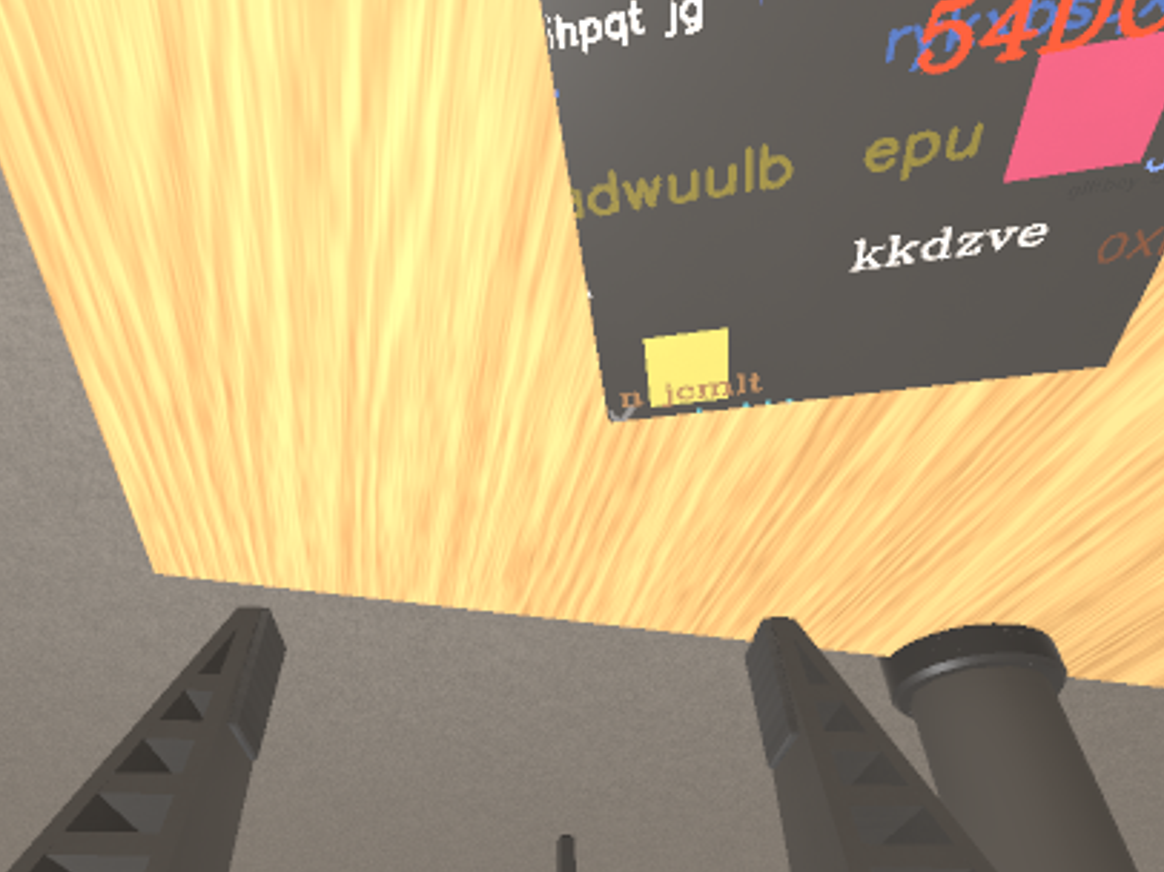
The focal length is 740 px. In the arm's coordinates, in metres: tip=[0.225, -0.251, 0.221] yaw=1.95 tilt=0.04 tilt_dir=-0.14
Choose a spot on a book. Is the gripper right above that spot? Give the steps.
Book: at (887, 147)
Going straight down, the gripper lands at: (535, 215)
Offset right in the image ≈ 0.082 m
Offset up in the image ≈ 0.039 m
Image right, in the arm's axes = (cos(yaw), sin(yaw)) = (cos(1.95), sin(1.95)) = (-0.370, 0.929)
Image up, in the arm's axes = (-sin(yaw), cos(yaw)) = (-0.929, -0.370)
Move = offset right · image right + offset up · image up = 0.082 · (-0.370, 0.929) + 0.039 · (-0.929, -0.370) = (-0.067, 0.062) m
New position = tip + move = (0.225, -0.251) + (-0.067, 0.062) = (0.158, -0.189) m
Distance to move = √((-0.067)² + 0.062²) = 0.091 m
Lined up (within 0.02 m)? 0.091 ≥ 0.02, so no
